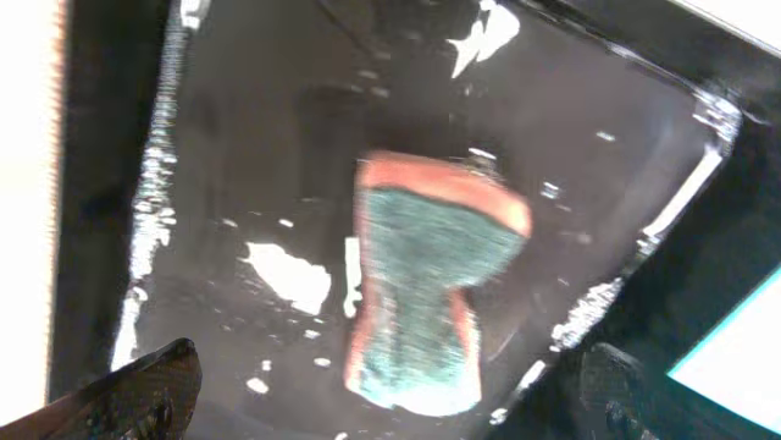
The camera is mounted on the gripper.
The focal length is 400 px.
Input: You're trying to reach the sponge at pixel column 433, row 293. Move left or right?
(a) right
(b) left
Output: (a)
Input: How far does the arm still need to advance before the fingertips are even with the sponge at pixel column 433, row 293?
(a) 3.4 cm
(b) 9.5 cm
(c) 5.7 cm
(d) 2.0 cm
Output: (a)
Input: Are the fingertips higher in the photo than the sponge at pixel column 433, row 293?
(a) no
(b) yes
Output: (a)
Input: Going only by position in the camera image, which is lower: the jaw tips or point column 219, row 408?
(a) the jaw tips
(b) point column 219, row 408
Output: (b)
